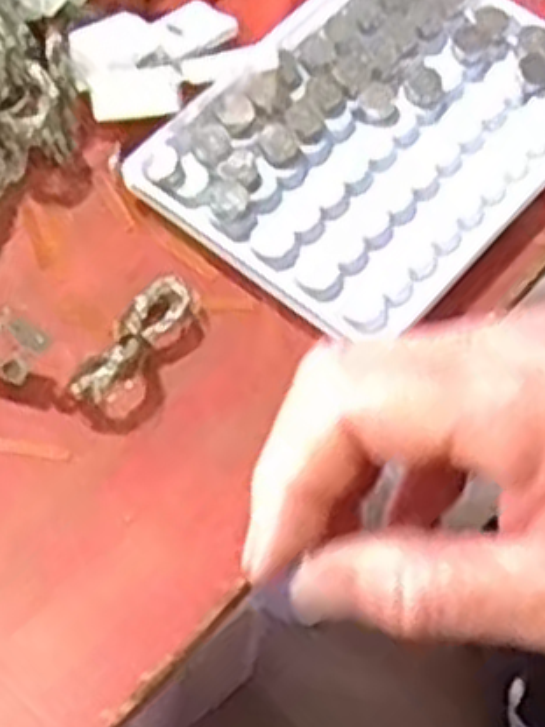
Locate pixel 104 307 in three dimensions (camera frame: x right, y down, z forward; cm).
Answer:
(-4.7, -1.5, 33.7)

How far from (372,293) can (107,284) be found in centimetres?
7.5

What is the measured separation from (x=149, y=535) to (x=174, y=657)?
3.4cm

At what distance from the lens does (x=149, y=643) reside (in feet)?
0.944

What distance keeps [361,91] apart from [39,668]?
195mm

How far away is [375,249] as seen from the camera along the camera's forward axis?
34.5 centimetres

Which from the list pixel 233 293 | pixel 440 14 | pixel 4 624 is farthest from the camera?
pixel 440 14

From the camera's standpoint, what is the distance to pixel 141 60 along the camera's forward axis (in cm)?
35.8

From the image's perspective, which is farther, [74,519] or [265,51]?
[265,51]

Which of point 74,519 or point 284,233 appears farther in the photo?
point 284,233

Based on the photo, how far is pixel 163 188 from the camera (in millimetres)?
347

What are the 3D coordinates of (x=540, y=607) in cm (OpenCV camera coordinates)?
(5.5, 5.0, 23.9)

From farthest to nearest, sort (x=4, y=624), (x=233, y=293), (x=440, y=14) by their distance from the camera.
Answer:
(x=440, y=14) > (x=233, y=293) > (x=4, y=624)

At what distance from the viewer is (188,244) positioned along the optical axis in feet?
1.138

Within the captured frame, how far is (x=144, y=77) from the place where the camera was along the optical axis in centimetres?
35.5

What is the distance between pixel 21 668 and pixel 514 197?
197 mm

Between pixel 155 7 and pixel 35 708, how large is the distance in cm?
23.1

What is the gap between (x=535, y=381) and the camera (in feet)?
0.753

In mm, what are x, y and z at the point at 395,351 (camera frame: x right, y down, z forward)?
(26, -2, 252)

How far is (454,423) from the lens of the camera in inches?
9.18

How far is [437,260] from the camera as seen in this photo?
1.126 feet

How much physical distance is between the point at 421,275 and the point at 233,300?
5.4 centimetres

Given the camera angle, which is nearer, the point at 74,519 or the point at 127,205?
the point at 74,519
